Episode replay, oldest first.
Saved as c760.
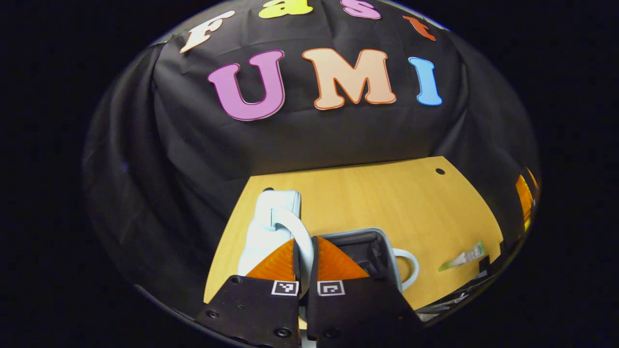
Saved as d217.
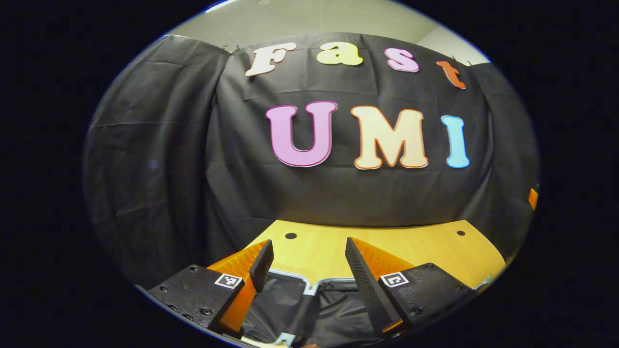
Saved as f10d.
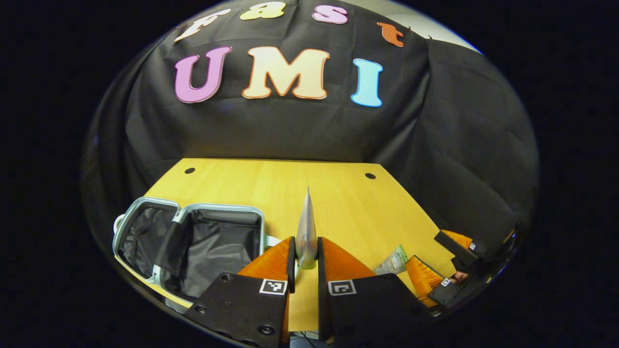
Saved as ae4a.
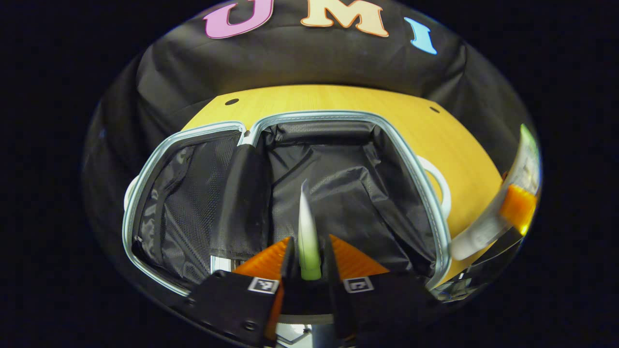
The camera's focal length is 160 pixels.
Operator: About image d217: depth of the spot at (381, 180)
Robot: 58.9 cm
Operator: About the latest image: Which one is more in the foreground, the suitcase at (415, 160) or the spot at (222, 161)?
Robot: the suitcase at (415, 160)
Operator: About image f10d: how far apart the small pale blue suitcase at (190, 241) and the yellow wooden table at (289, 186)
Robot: 37.4 cm
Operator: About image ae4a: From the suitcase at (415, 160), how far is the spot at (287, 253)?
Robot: 19.7 cm
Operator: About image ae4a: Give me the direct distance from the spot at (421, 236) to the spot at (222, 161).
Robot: 32.4 cm
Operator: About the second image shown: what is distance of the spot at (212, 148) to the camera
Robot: 70.5 cm
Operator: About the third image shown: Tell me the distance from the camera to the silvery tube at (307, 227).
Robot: 10.0 cm
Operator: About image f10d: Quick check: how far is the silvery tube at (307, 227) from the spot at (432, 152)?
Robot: 83.6 cm
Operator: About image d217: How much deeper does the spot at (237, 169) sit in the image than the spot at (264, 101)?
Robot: 11.2 cm
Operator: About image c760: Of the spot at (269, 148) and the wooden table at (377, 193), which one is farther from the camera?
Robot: the spot at (269, 148)
